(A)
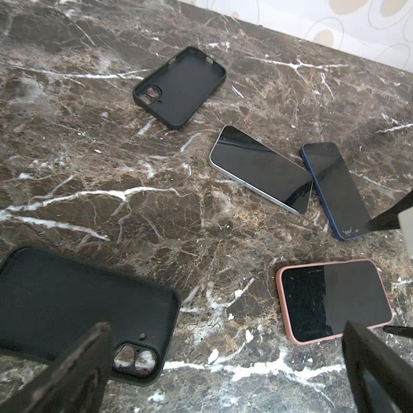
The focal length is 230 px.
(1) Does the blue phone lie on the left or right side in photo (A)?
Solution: right
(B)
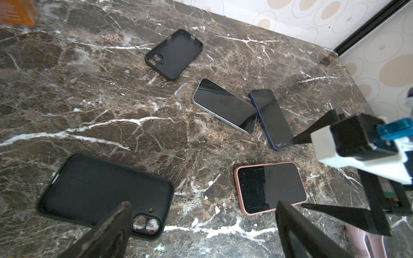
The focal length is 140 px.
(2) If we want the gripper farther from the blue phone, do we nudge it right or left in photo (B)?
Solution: left
